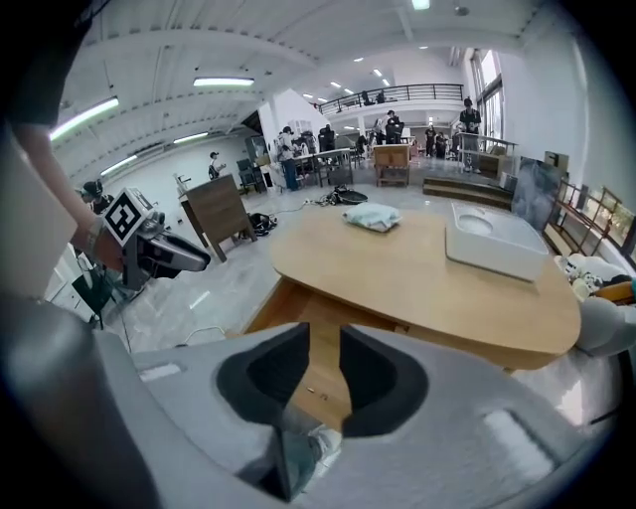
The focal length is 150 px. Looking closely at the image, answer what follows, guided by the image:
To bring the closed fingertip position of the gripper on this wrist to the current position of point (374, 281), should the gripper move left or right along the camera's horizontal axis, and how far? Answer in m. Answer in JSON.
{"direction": "right", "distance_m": 0.119}

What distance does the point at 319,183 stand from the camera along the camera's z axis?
3.893 m

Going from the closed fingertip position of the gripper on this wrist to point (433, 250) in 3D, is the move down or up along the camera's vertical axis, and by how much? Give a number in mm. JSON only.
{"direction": "up", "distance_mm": 49}

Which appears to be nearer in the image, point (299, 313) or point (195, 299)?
point (299, 313)

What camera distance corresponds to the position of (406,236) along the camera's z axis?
1.412 ft

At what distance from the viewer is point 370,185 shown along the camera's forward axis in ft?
9.897

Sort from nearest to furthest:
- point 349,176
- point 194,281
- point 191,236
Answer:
point 194,281 < point 191,236 < point 349,176

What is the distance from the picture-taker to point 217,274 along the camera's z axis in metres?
1.246

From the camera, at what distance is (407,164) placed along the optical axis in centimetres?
226.5

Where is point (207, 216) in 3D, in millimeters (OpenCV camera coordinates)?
(-1057, -298, 1169)

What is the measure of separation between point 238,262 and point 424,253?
1.482 meters

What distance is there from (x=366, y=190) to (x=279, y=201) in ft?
5.852

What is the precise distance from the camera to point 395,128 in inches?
106.06

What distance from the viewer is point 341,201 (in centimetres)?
219.7

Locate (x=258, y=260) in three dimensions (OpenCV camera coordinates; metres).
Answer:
(-0.580, 0.112, 1.310)

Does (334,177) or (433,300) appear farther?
(334,177)

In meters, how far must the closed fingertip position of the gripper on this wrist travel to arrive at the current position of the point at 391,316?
0.199

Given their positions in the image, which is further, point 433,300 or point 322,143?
point 322,143

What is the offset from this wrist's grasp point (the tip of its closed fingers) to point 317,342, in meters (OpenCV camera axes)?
(-0.005, 0.182, 0.234)

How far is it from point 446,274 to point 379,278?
0.160 meters

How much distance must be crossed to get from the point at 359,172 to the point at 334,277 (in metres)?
3.531

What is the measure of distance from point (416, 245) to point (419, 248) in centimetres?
1.5

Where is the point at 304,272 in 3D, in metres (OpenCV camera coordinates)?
(-0.045, 0.061, 0.376)

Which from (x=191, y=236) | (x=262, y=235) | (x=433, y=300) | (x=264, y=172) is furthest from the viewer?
(x=264, y=172)

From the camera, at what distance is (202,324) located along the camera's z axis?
0.787 metres

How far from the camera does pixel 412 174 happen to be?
8.480 feet

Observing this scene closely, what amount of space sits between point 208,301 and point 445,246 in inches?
56.37
